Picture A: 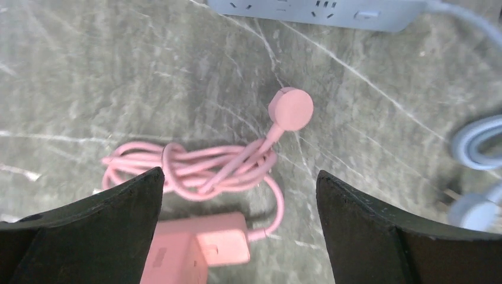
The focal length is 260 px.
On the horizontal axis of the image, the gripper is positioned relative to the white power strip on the left.
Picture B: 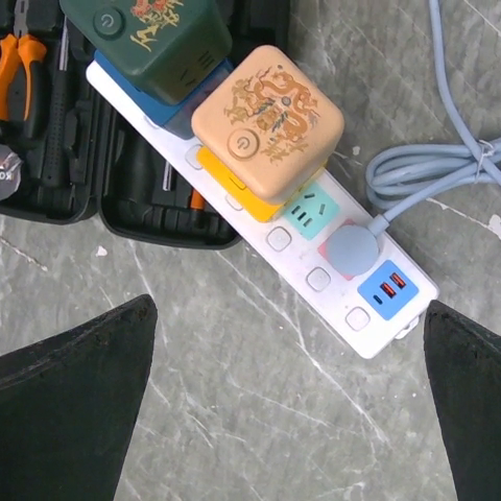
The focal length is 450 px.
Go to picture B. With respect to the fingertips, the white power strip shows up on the right side of the frame.
